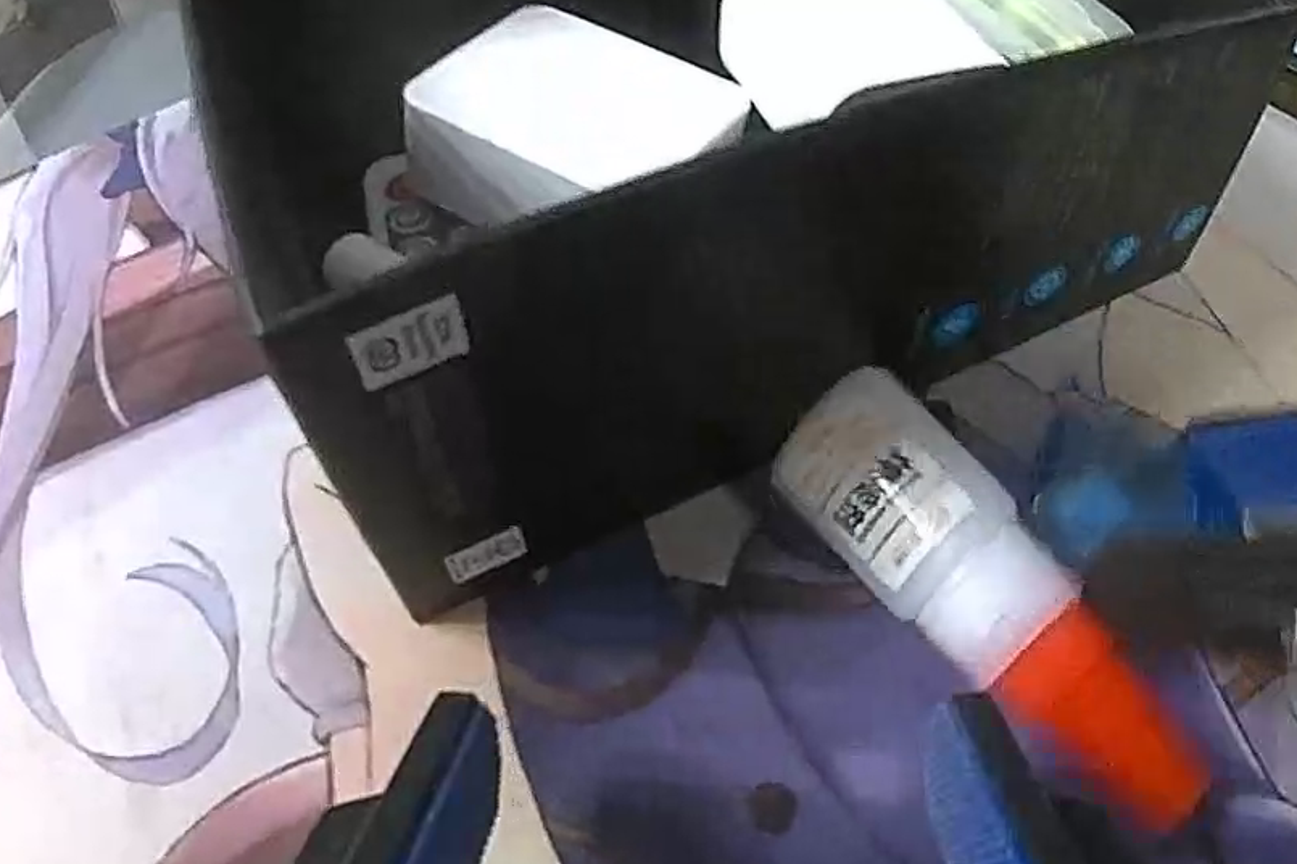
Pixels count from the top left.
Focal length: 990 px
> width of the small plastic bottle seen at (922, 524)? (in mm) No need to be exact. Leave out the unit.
22
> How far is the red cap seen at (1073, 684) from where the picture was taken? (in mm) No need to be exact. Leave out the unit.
134
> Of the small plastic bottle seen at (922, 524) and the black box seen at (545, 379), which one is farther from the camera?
small plastic bottle
